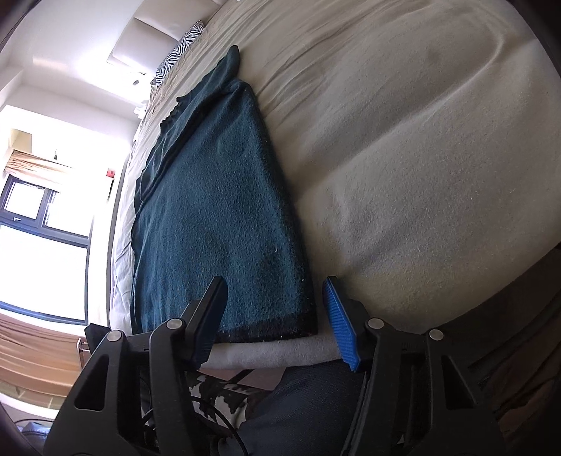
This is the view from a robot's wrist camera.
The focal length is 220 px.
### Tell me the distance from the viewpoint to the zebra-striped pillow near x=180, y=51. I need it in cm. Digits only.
114.0

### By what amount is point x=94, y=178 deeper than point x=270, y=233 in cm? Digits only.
196.5

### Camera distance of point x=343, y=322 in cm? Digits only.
8.2

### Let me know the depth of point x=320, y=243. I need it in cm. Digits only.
15.4

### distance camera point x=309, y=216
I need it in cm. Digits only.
16.6

